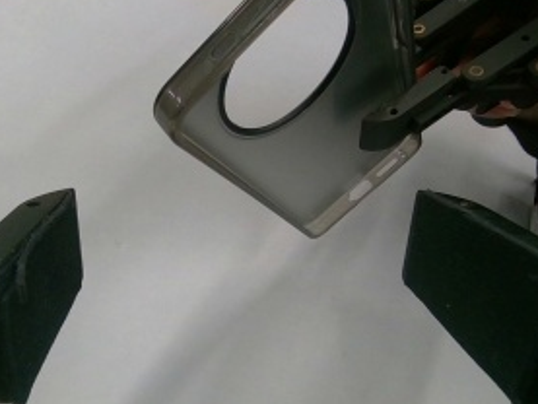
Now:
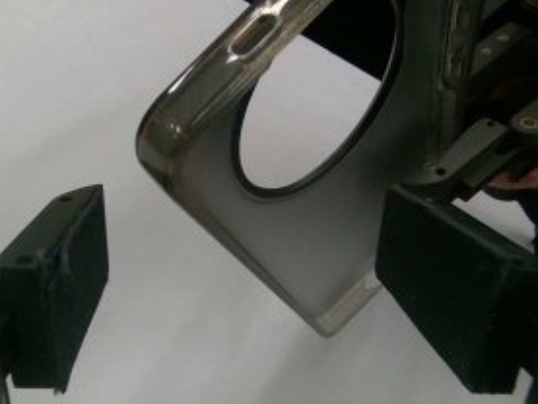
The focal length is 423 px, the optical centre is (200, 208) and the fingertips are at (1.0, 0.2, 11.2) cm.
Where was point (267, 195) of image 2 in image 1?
[253, 133]
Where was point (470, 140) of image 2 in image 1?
[424, 85]
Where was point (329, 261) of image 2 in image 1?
[315, 178]
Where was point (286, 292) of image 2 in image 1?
[277, 208]
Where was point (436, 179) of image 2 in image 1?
[389, 118]
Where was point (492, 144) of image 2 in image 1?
[440, 90]
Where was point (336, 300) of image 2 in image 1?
[325, 208]
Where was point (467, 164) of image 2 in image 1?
[415, 106]
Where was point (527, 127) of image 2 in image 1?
[473, 74]
